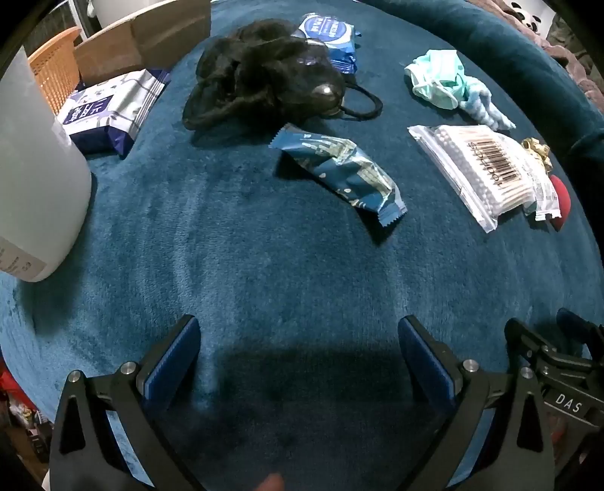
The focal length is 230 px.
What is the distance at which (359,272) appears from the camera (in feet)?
0.337

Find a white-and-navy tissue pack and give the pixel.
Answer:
(110, 110)

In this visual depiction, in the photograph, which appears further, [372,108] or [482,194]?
[372,108]

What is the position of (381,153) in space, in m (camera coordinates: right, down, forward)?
(0.050, -0.061, 0.129)

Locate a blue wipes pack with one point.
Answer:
(332, 38)

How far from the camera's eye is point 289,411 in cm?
7.9

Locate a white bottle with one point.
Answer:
(34, 181)

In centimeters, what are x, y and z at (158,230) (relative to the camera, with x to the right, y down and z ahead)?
(-7.1, -1.0, 10.0)

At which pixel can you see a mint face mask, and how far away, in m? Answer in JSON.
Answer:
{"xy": [435, 79], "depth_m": 0.134}

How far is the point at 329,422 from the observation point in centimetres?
7.9

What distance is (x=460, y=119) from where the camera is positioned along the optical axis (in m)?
0.157

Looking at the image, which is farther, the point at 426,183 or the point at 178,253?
the point at 426,183

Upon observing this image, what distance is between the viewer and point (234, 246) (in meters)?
0.101

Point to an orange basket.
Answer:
(56, 71)

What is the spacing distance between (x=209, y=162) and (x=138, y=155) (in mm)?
58

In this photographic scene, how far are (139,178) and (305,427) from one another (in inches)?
6.20

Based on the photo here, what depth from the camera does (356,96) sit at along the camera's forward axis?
0.488ft

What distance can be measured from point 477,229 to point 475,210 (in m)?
0.015

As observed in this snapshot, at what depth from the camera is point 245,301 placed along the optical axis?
9.3 cm

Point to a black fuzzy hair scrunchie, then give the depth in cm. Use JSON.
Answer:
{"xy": [261, 71], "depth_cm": 8.8}

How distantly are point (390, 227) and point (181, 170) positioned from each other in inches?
4.66

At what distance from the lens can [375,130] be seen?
0.447 feet
